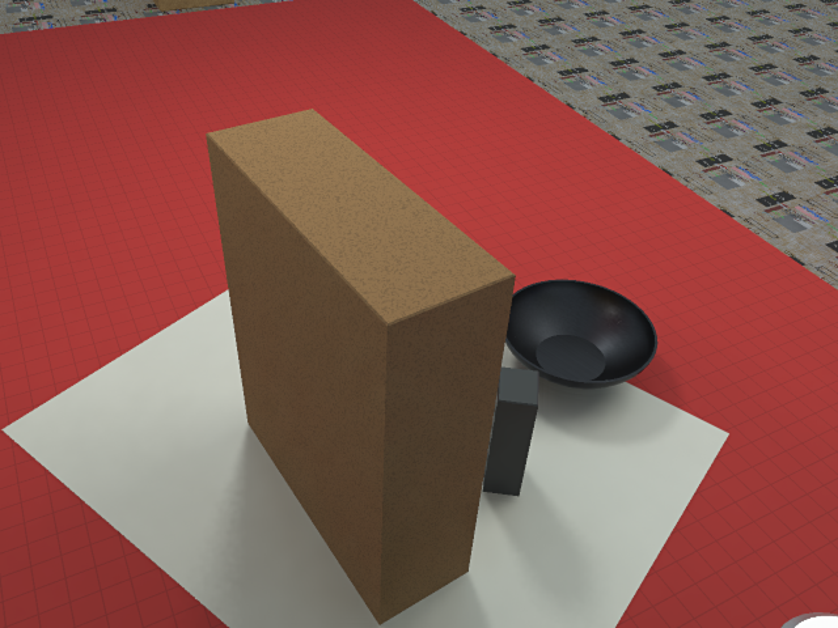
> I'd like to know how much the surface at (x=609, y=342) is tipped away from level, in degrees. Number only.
35
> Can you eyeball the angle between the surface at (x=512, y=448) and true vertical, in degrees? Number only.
0
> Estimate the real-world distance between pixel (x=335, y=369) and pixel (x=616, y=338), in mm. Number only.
342
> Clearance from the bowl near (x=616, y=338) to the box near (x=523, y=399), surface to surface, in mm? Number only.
57
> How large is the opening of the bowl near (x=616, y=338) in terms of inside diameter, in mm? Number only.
122
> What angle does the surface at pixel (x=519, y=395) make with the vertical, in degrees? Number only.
89
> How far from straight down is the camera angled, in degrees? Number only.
50
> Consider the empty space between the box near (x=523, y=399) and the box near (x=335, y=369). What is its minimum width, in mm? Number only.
46
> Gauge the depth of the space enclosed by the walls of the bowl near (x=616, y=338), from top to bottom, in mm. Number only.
34
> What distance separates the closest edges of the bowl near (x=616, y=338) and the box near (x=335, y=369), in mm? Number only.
126
